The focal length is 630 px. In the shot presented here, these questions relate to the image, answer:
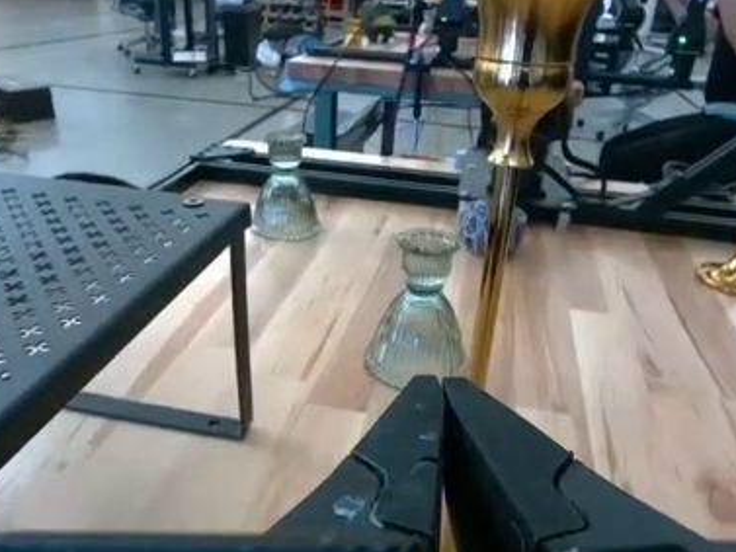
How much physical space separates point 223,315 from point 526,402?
0.749ft

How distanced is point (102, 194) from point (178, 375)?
0.478 ft

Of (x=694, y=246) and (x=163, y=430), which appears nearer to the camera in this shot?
(x=163, y=430)

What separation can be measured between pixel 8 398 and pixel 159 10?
5.499 meters

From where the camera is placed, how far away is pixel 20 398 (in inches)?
6.37

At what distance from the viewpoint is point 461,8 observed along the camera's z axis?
1.704 metres

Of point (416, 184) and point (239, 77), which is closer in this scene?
point (416, 184)

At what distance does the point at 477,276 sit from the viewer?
1.831 feet

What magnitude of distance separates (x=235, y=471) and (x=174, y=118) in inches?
163.30

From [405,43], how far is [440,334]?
5.636 feet

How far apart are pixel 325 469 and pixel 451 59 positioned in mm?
1530

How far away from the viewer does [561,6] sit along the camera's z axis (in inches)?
5.76

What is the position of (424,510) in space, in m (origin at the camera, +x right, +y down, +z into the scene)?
(0.006, 0.023, 0.062)

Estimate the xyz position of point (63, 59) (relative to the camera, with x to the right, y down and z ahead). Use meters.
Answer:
(-2.317, -1.646, 4.930)

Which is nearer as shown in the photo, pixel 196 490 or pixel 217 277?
pixel 196 490

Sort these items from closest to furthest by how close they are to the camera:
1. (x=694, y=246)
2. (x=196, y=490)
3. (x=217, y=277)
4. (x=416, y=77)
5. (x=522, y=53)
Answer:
(x=522, y=53)
(x=196, y=490)
(x=217, y=277)
(x=694, y=246)
(x=416, y=77)

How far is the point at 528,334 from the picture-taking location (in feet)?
1.550

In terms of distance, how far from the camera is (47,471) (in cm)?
32.1

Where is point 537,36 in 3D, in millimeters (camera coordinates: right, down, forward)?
(40, -56, 149)

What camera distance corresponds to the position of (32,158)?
131.52 inches

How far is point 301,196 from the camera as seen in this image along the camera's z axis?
618 mm

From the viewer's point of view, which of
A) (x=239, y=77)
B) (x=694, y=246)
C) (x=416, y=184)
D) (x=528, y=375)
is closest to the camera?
(x=528, y=375)

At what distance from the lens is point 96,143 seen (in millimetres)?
3585
